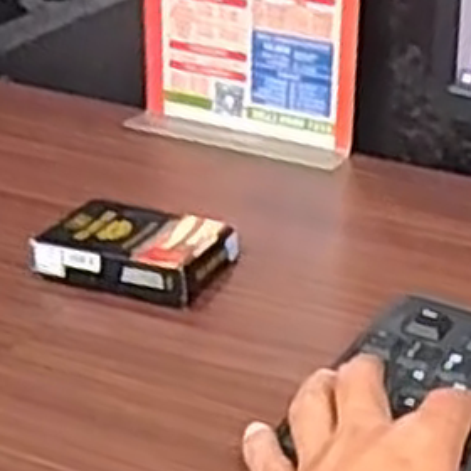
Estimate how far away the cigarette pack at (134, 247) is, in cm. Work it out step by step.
Edge pixels: (35, 235), (227, 269)
True size ≈ 10.4 cm
Size in the image = √((227 - 35)² + (269 - 235)²) = 195 px
Focal length ≈ 1170 px
Distance = focal length × true size / size in the image = 1170 × 10.4 / 195 = 62.4 cm
